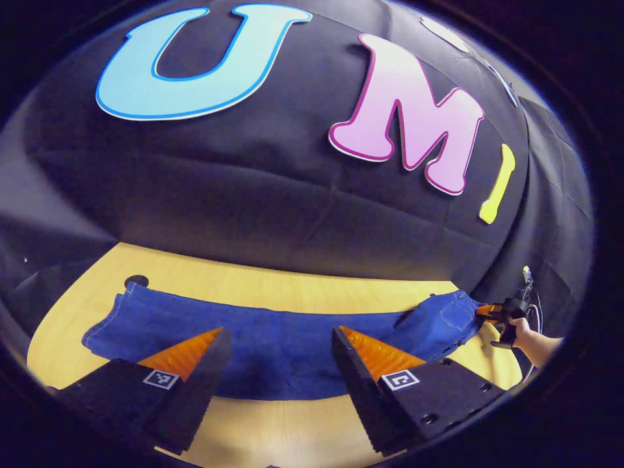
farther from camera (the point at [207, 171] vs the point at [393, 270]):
point at [393, 270]
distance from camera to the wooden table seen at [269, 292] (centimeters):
39.3
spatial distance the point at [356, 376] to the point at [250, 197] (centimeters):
31.8
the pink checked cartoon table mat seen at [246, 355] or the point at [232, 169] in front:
No pink checked cartoon table mat visible
